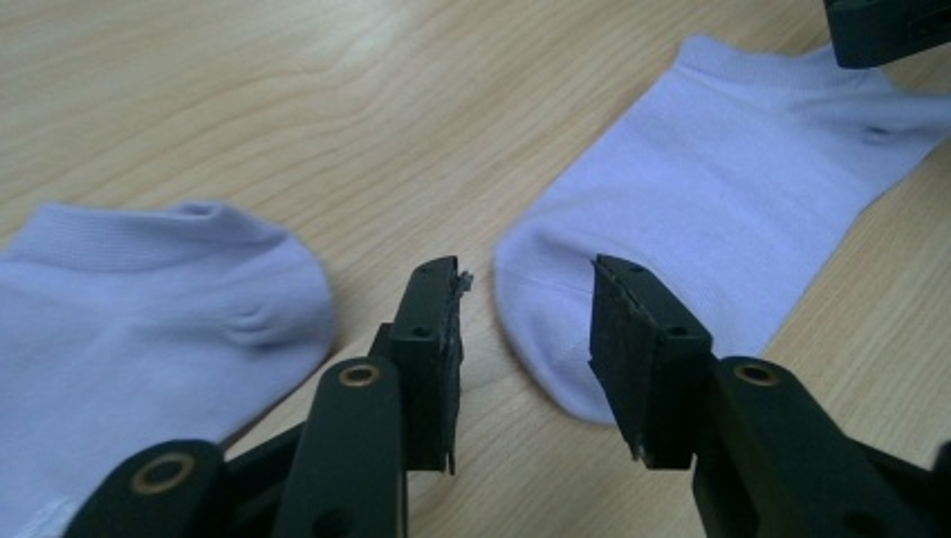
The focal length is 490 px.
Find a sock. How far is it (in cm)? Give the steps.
Position in the image: (718, 191)
Edge pixels: (617, 121), (801, 295)
Apparent span = sqrt((801 - 617)^2 + (295 - 121)^2) = 253 px
Real span: about 8.4 cm
Distance from the camera = focal length * real span / apparent span = 490 * 8.4 / 253 = 16.3 cm
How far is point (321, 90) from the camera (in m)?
0.17
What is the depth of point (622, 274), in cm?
9.1
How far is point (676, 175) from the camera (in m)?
0.17
